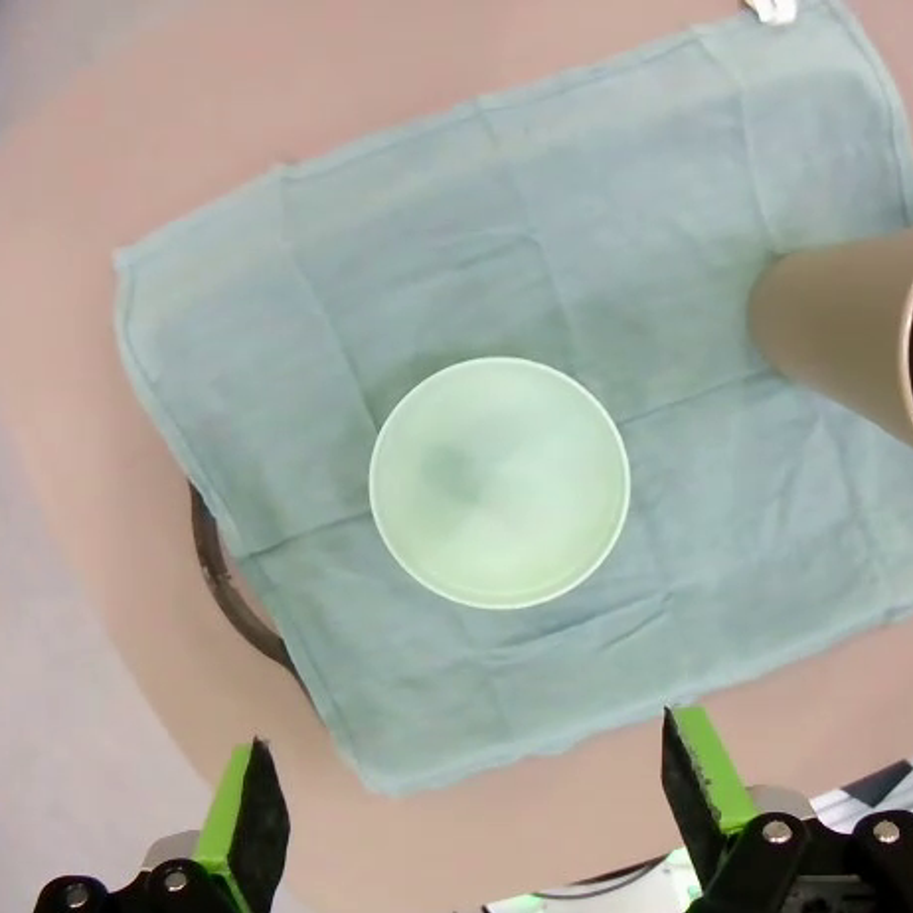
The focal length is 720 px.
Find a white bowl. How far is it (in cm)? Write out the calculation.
Location: (500, 473)
Opposite edges: (370, 483), (629, 483)
Apparent span = 629 - 370 = 259 px
Actual span ~ 11.7 cm
Distance from the camera = focal length * actual span / apparent span = 720 * 11.7 / 259 = 32.5 cm
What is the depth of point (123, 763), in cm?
142.9
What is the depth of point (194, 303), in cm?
31.4
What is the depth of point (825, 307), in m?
0.244
